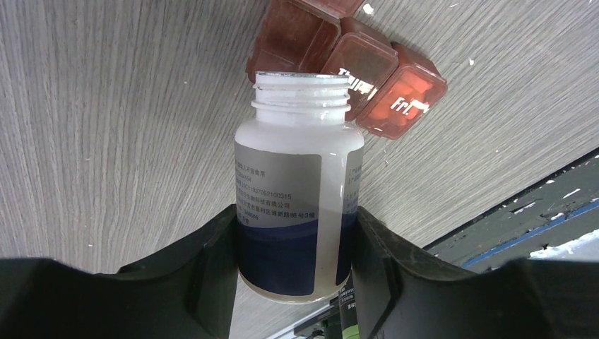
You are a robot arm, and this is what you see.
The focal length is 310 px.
Before I do anything, I need to know how wide the white pill bottle located at (x=298, y=144) is. Give it in centimeters.
4.5 centimetres.
What's your best estimate of how long the white pill bottle located at (x=298, y=144) is? Give it in centimeters.
8.3 centimetres.
Could you estimate how far the white pill bottle located at (x=298, y=144) is from the camera? Give it in centimeters.
9.8 centimetres.
